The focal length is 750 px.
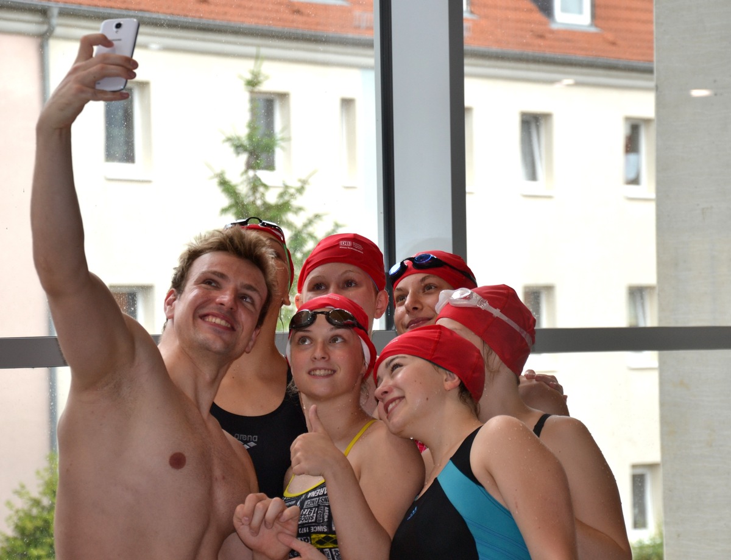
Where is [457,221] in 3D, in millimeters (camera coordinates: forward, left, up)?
(4766, -585, 371)

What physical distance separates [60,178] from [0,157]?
252cm

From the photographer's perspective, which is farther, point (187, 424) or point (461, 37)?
point (461, 37)

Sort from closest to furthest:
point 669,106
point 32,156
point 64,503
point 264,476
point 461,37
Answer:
point 64,503
point 264,476
point 32,156
point 461,37
point 669,106

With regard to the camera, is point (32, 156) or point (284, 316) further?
point (284, 316)

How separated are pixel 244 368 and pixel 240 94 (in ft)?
6.71

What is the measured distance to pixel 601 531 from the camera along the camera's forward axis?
2.24 metres

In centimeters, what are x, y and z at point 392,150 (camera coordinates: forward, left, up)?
(491, -18, 85)

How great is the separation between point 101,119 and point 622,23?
3747 mm

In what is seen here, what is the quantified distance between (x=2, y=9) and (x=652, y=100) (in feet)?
14.5

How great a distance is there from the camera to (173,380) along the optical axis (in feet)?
8.02

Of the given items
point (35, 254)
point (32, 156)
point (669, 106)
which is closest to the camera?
point (35, 254)

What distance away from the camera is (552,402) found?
2992 millimetres

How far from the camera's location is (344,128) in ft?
15.7

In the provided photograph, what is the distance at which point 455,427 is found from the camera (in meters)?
2.24

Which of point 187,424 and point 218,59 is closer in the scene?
point 187,424

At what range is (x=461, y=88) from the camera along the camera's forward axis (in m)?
4.75

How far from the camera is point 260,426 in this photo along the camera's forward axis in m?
2.84

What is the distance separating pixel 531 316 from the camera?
276 centimetres

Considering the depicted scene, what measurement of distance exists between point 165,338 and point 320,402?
579mm

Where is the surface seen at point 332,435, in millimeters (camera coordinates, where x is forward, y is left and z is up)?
(2605, 116, -543)

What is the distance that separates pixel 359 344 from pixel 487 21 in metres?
3.18

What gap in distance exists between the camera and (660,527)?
5691 mm
